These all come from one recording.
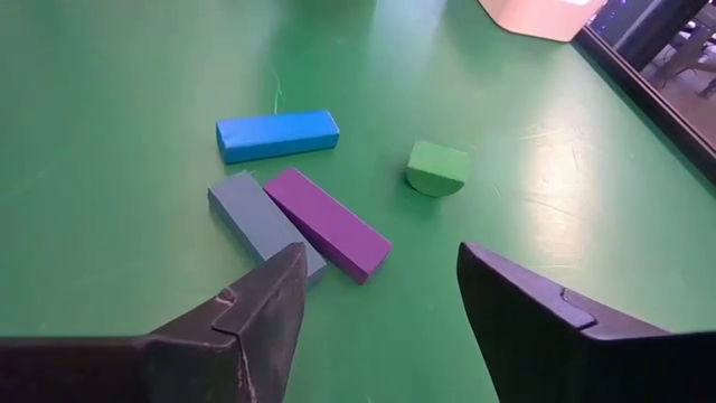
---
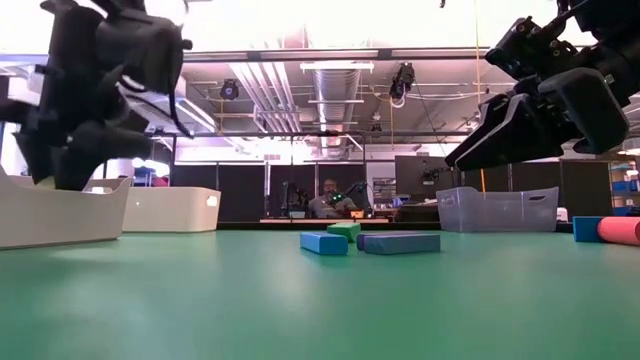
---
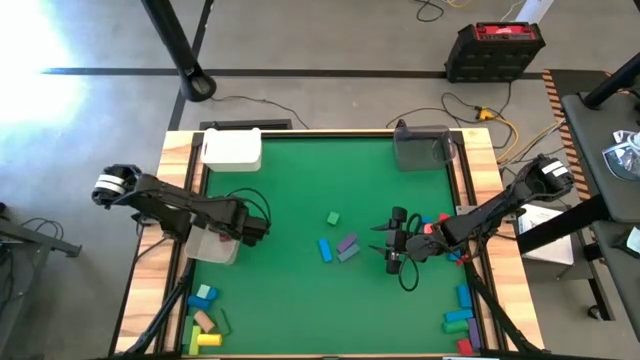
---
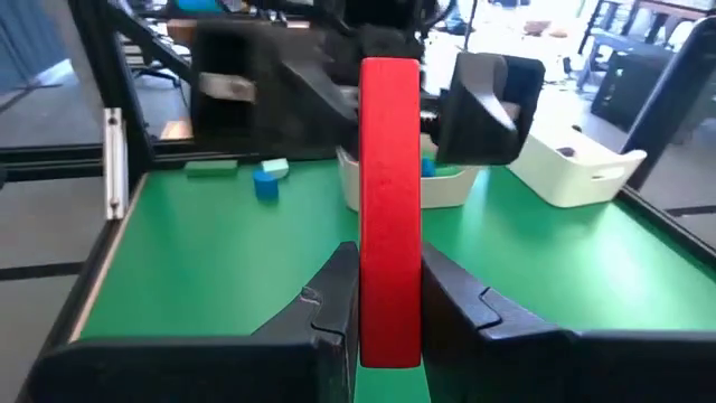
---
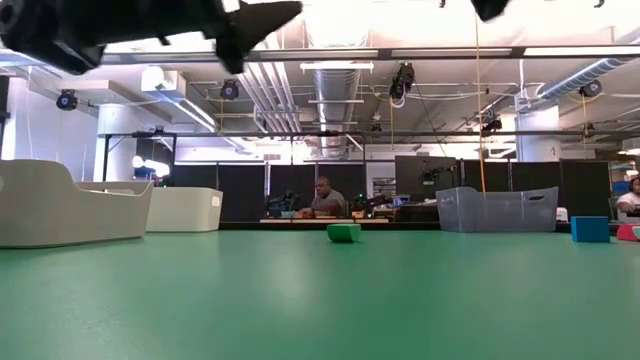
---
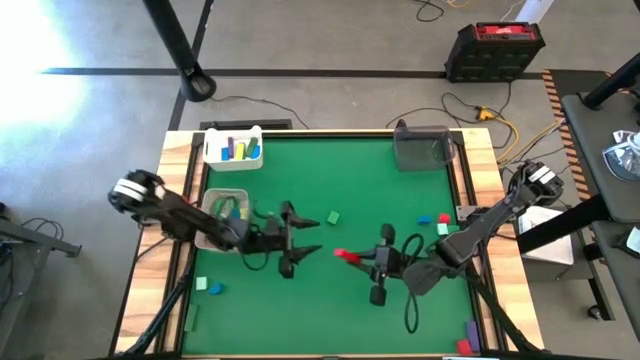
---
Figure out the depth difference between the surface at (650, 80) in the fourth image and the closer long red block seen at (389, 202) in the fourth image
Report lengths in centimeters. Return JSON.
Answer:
{"value_cm": 244.1}
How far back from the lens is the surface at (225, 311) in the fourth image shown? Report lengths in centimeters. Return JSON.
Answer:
{"value_cm": 37.1}
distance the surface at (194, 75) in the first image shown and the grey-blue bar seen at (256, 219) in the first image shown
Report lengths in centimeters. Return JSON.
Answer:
{"value_cm": 14.6}
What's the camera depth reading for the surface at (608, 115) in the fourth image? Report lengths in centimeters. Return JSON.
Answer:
{"value_cm": 289.4}
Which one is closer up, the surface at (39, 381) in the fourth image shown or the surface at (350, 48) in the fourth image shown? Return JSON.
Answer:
{"value": "surface at (39, 381) in the fourth image shown"}
